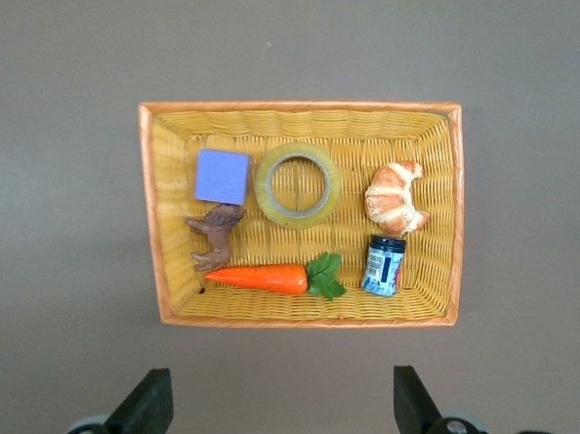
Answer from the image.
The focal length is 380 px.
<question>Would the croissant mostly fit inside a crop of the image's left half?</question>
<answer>no</answer>
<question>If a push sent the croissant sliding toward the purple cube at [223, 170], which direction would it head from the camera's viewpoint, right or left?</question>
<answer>left</answer>
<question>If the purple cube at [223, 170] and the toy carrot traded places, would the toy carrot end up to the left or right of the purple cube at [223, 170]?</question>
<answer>left</answer>
